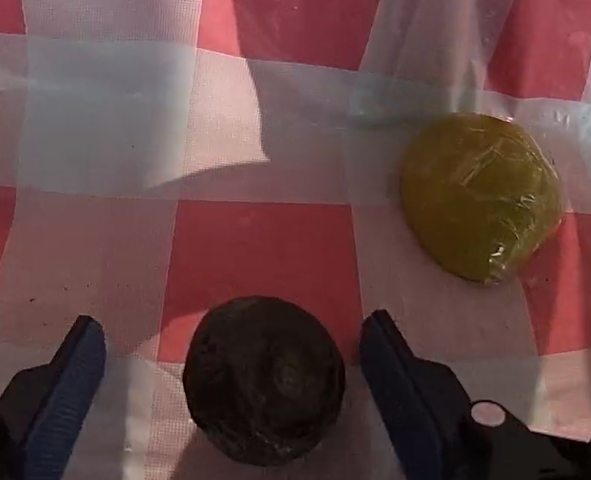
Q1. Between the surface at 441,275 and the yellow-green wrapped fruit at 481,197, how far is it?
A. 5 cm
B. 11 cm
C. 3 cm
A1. C

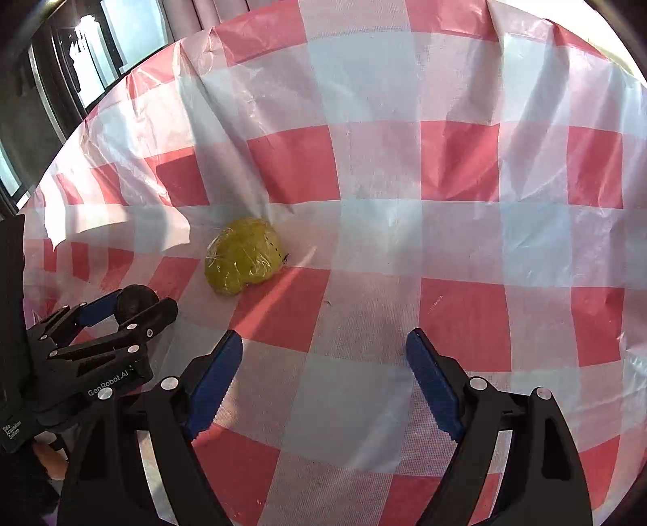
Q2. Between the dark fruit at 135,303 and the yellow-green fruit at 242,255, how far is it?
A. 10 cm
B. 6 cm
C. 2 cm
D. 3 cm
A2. A

